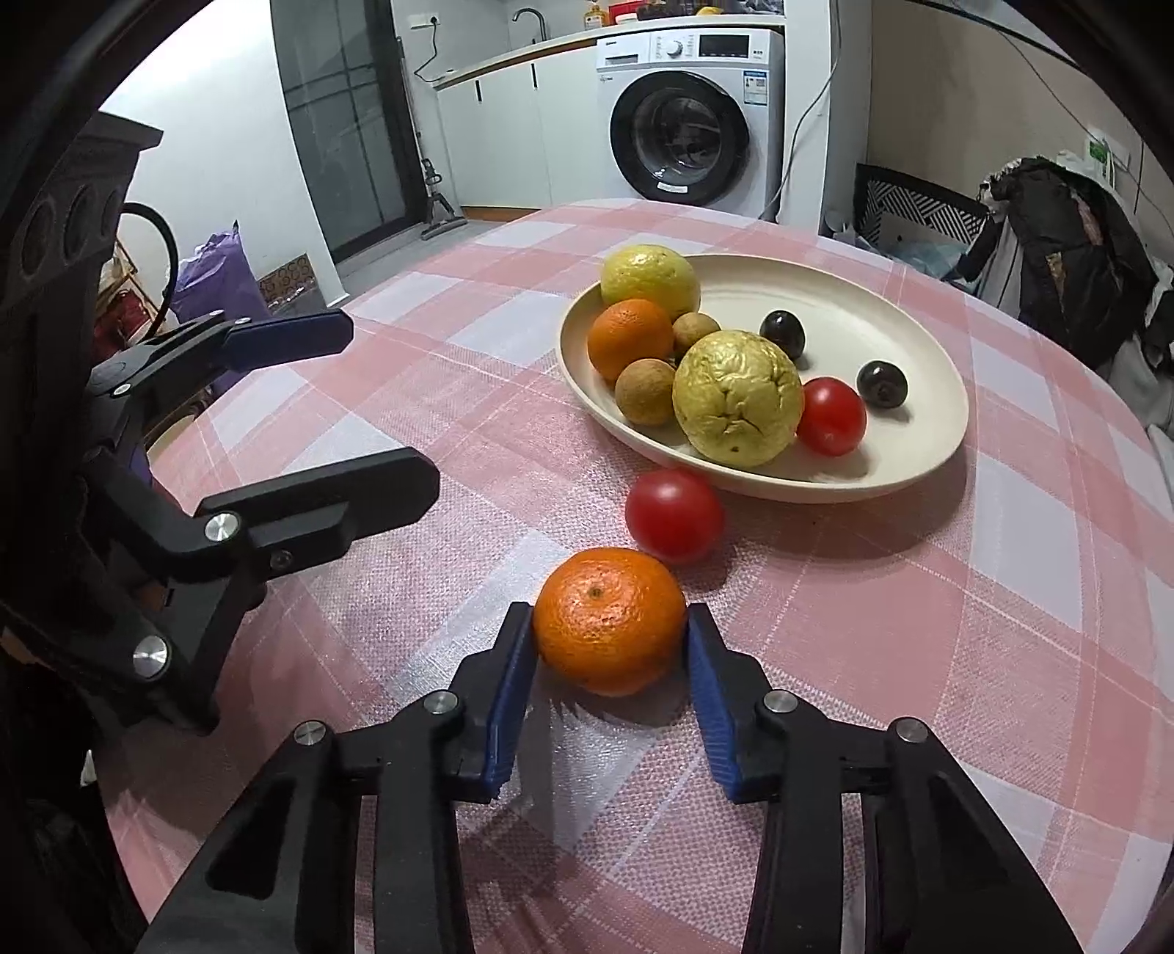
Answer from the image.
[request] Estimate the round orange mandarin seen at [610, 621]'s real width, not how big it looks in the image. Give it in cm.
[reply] 3.8 centimetres
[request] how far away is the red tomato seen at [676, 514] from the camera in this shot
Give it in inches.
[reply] 5.0 inches
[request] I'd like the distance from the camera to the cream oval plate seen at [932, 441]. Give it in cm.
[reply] 15.3 centimetres
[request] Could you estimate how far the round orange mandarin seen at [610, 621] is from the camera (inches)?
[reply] 4.1 inches
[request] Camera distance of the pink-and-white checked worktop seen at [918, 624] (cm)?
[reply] 11.8 centimetres
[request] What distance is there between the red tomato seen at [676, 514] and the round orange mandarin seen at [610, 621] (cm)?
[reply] 3.8 centimetres
